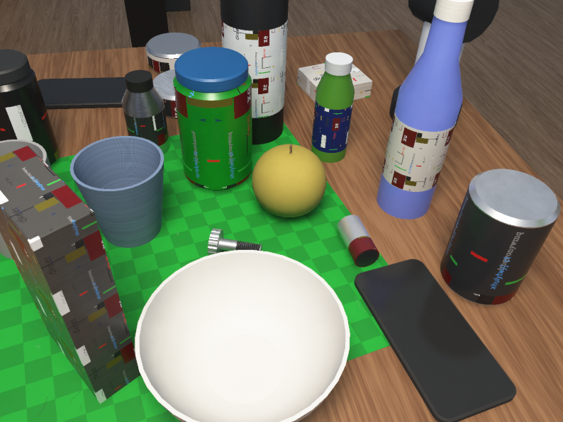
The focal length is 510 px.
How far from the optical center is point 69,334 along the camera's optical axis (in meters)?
0.332

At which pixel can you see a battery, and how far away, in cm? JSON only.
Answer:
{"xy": [357, 241], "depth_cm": 50.1}

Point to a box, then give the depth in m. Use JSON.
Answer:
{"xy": [65, 270], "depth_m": 0.301}

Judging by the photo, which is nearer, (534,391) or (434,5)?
(534,391)

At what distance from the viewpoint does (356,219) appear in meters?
0.523

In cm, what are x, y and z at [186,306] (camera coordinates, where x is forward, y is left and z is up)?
(43.1, 8.0, -8.1)

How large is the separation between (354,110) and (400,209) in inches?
8.72

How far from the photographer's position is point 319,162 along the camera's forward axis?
0.531 metres

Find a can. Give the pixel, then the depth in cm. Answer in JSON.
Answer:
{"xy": [169, 49], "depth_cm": 76.8}

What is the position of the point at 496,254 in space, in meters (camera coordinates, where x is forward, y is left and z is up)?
(0.431, -0.181, -0.037)

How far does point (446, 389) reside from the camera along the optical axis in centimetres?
40.7

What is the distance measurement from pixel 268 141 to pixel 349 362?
32.3cm

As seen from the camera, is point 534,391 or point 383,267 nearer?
point 534,391

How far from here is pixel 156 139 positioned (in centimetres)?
61.3

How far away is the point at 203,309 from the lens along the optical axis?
0.440 meters

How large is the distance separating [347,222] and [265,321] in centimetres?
13.8

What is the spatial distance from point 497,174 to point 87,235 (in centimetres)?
34.0

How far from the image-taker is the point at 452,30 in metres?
0.434

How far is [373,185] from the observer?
0.604m

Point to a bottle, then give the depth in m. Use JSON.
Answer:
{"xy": [145, 109], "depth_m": 0.581}

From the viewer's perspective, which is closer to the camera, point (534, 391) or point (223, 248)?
point (534, 391)
